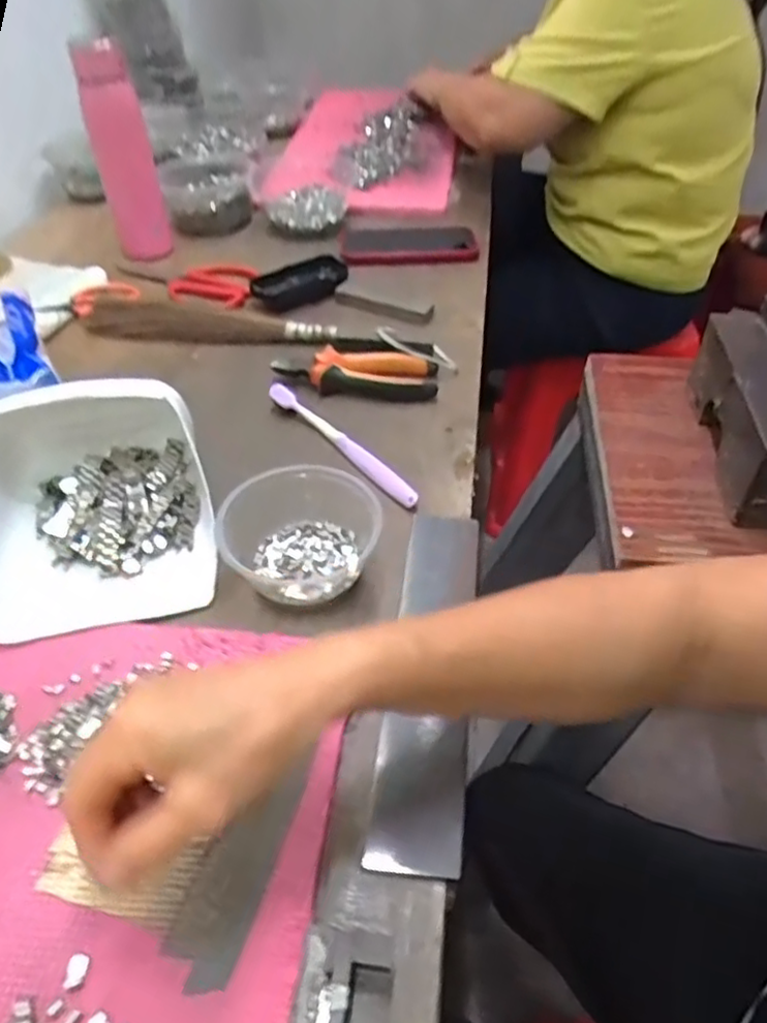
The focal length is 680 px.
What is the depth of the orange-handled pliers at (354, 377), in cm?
63.7
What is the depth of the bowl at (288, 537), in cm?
47.0
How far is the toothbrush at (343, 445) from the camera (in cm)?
57.3
